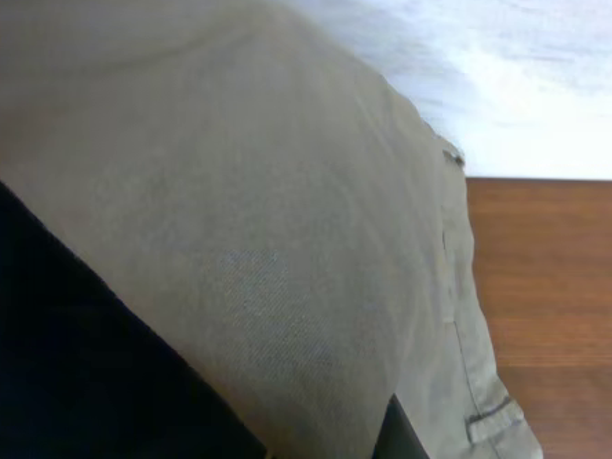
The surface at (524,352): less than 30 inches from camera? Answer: Yep.
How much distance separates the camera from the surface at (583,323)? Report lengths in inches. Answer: Roughly 12.0 inches.
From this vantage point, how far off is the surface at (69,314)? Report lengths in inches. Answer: Roughly 11.5 inches.
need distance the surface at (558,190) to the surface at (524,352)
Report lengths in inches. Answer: Roughly 5.5 inches.
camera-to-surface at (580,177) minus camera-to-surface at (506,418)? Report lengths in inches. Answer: Roughly 2.7 inches.
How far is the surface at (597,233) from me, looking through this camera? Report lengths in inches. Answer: Roughly 13.1 inches.
